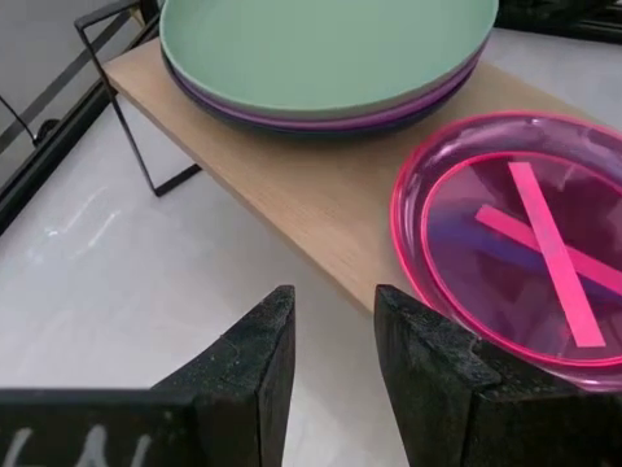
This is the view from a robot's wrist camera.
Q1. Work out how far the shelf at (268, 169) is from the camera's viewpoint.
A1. 242 millimetres

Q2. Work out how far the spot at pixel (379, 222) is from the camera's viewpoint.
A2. 222 millimetres

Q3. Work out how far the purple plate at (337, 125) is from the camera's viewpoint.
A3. 214 millimetres

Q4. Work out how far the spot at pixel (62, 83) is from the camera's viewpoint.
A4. 1879 millimetres

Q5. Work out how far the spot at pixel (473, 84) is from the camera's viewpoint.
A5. 285 millimetres

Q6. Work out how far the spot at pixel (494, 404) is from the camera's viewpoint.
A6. 54 millimetres

